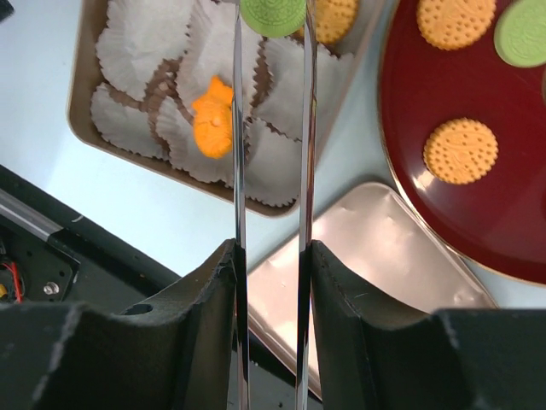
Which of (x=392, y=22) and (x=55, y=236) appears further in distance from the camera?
(x=55, y=236)

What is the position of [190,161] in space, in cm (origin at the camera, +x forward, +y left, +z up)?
(26.3, 6.8, 3.6)

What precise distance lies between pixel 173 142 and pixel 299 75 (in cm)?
11.2

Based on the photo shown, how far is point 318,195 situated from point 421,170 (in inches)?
3.30

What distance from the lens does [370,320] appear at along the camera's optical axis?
0.06 meters

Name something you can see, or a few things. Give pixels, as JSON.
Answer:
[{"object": "green cookie", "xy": [273, 13]}]

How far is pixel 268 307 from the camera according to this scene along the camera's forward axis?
32.3 centimetres

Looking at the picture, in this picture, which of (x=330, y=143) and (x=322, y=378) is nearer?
(x=322, y=378)

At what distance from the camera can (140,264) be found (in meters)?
0.35

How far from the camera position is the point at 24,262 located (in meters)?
0.35

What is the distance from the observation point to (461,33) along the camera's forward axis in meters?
0.22

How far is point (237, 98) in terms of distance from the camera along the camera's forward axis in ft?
0.80

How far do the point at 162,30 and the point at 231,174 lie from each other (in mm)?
129

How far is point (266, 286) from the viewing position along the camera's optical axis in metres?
0.32

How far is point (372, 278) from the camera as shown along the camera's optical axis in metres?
0.30

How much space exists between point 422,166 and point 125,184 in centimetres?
26.1

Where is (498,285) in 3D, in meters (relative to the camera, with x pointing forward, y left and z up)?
(0.281, -0.189, -0.067)

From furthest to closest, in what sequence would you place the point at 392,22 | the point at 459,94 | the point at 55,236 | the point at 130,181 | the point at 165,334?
the point at 55,236
the point at 130,181
the point at 459,94
the point at 392,22
the point at 165,334
